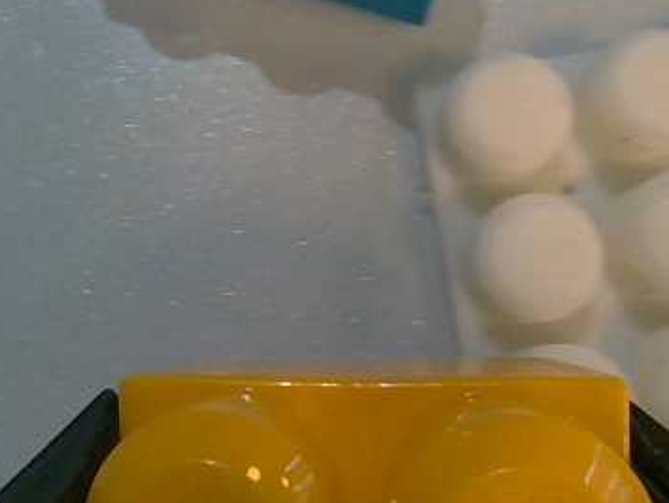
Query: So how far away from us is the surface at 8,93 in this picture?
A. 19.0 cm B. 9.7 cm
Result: A
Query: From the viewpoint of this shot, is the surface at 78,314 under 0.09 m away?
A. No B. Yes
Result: A
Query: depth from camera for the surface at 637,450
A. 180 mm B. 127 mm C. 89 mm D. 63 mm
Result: C
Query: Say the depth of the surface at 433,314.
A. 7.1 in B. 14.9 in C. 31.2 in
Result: A
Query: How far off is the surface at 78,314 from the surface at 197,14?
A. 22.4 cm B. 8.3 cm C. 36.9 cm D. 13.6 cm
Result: B
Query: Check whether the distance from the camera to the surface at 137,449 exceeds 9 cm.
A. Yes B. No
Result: B
